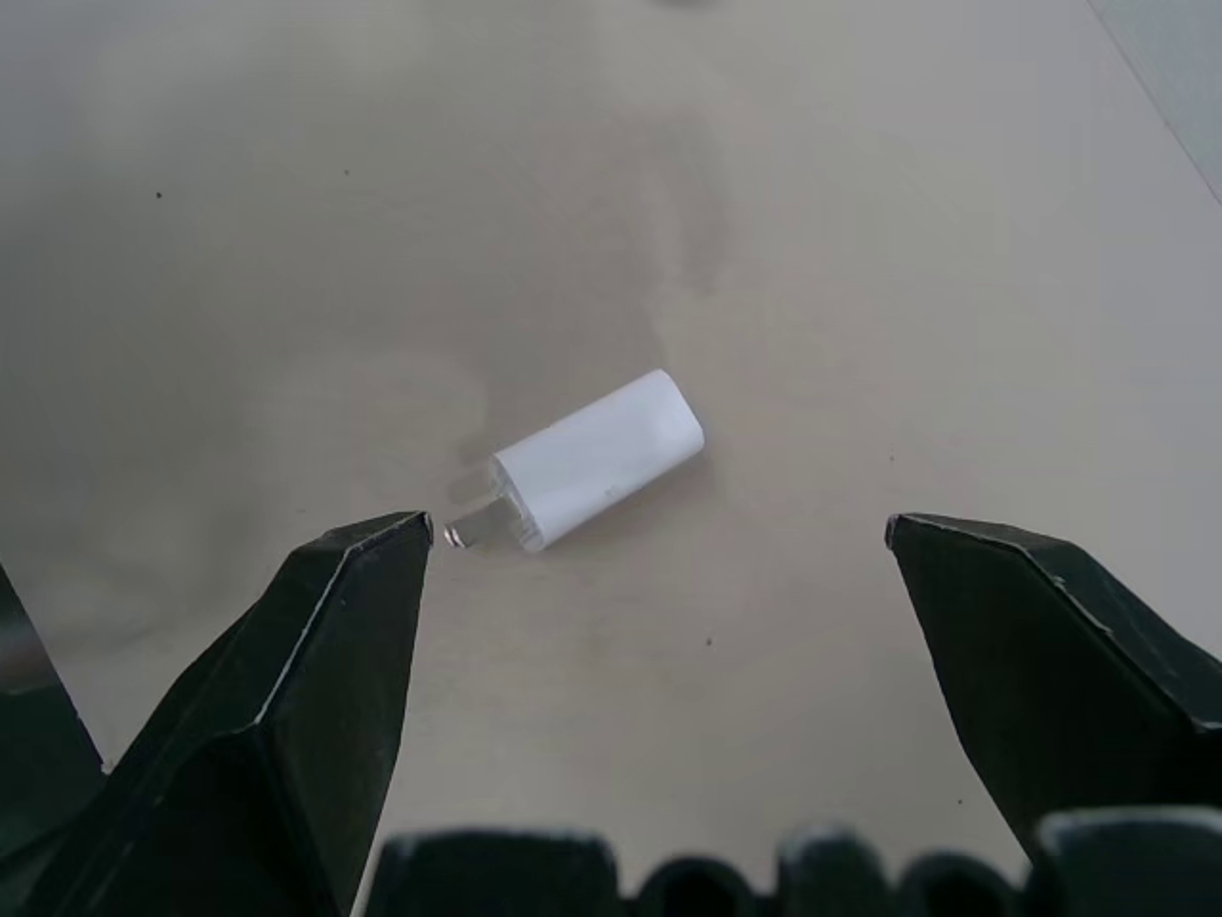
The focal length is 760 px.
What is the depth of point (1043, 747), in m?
0.071
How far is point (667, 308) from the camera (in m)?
0.209
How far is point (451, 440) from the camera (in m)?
0.190
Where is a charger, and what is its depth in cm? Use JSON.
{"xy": [594, 461], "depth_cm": 16.8}
